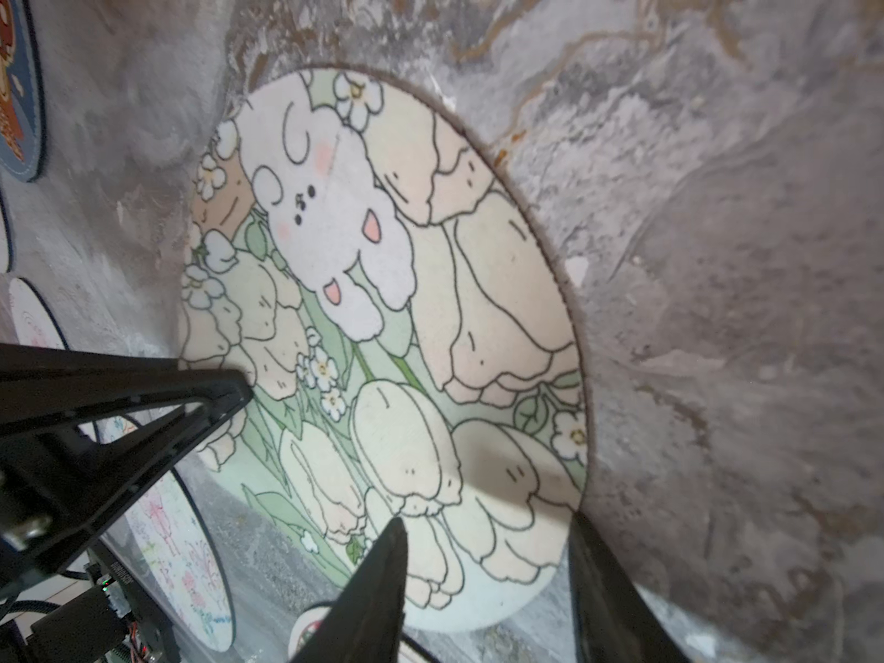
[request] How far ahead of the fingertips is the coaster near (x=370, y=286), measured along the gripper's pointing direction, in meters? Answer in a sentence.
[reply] The along-axis distance from the fingertips to the coaster near (x=370, y=286) works out to 0.044 meters.
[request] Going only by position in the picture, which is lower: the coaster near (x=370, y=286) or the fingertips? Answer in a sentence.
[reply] The fingertips are lower in the picture.
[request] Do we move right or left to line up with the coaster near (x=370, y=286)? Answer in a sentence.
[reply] With respect to the fingers, the coaster near (x=370, y=286) is located on the left.
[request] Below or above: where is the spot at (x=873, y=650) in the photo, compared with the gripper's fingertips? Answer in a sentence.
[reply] The spot at (x=873, y=650) appears below the gripper's fingertips in the photo.
